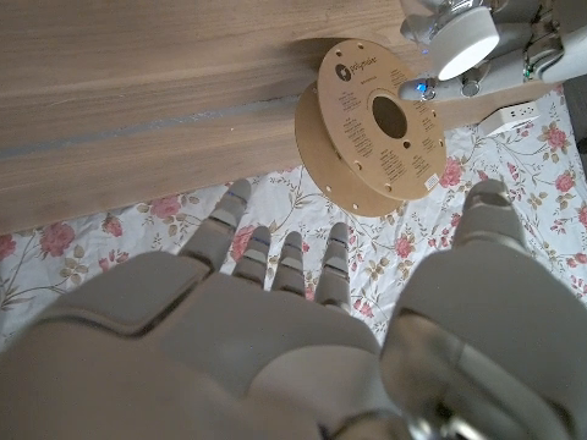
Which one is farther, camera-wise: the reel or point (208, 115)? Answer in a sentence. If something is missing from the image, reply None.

Checking the reel against point (208, 115), the farther from the camera turns out to be point (208, 115).

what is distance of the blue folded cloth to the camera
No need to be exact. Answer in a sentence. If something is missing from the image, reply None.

None

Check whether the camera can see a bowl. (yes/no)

No

